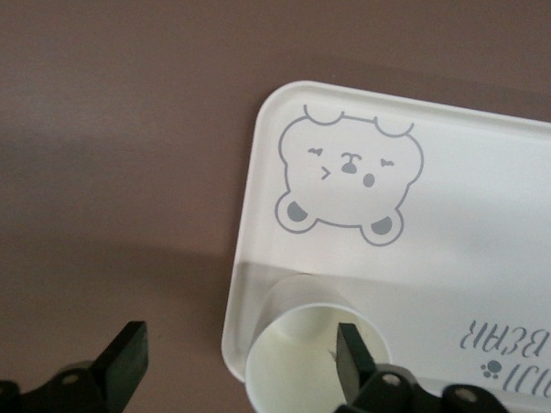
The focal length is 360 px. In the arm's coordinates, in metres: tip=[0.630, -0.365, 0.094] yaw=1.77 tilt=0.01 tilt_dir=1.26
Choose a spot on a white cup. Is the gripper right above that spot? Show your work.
White cup: at (292, 385)
Going straight down, the gripper lands at: (248, 283)
Offset right in the image ≈ 0.028 m
Offset up in the image ≈ -0.053 m
Image right, in the arm's axes = (cos(yaw), sin(yaw)) = (cos(1.77), sin(1.77)) = (-0.198, 0.980)
Image up, in the arm's axes = (-sin(yaw), cos(yaw)) = (-0.980, -0.198)
Move = offset right × image right + offset up × image up = 0.028 × (-0.198, 0.980) + (-0.053) × (-0.980, -0.198) = (0.046, 0.038) m
Goal = tip + move = (0.630, -0.365) + (0.046, 0.038) = (0.676, -0.327) m
Distance to move = √(0.046² + 0.038²) = 0.060 m
Lined up (within 0.02 m)? 0.060 ≥ 0.02, so no
